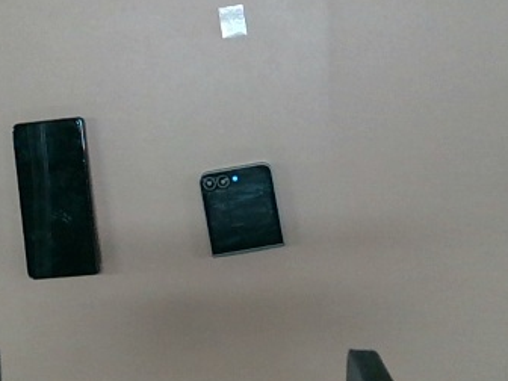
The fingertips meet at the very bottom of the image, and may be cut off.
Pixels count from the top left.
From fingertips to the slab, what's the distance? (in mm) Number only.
442
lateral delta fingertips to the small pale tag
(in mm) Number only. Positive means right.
+29
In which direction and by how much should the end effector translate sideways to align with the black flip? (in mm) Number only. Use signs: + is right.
+40
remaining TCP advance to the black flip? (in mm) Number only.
412
